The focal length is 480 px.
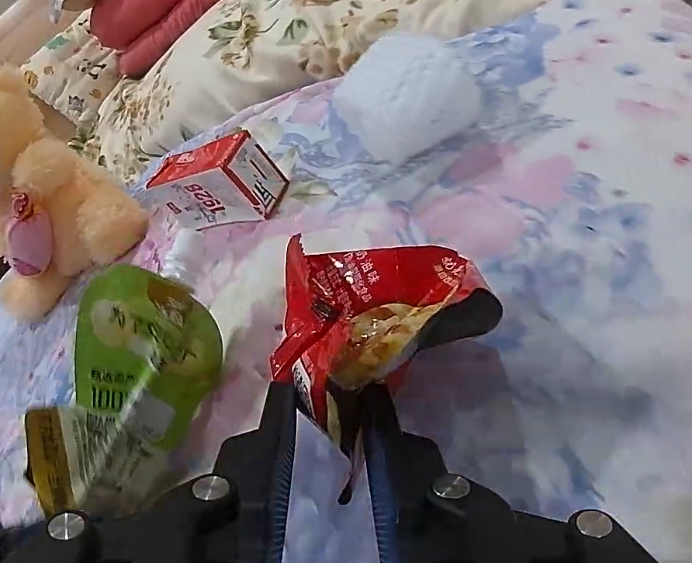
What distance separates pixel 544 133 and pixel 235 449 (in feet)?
0.608

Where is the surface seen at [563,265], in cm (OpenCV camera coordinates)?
(7.6, -0.5, 15.4)

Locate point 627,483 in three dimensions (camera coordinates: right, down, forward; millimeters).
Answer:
(76, 54, 103)

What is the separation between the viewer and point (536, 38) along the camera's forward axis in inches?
9.64

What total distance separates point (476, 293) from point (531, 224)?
6.1 cm

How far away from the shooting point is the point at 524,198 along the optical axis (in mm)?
182

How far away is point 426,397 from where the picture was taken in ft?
0.503

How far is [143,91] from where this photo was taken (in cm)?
73.4

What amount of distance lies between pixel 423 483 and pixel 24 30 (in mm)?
1434

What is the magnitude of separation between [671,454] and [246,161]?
0.806 feet

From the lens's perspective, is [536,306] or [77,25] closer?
[536,306]

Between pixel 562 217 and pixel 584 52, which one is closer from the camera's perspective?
pixel 562 217

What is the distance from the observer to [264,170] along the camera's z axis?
274 millimetres

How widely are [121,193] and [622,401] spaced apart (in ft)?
1.253

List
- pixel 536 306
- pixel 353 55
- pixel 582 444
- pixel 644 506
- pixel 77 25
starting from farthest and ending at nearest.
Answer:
pixel 77 25, pixel 353 55, pixel 536 306, pixel 582 444, pixel 644 506

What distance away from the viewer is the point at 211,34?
1.966 ft

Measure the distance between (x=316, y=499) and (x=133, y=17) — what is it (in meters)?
0.922

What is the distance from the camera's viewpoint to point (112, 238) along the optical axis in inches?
13.59

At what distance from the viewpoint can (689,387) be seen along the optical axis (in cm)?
10.6

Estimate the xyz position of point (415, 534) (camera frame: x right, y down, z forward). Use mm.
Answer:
(12, 42, 71)

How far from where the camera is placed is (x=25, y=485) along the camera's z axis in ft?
0.810

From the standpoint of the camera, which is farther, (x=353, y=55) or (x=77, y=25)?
(x=77, y=25)

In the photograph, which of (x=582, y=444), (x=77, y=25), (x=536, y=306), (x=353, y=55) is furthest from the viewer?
(x=77, y=25)
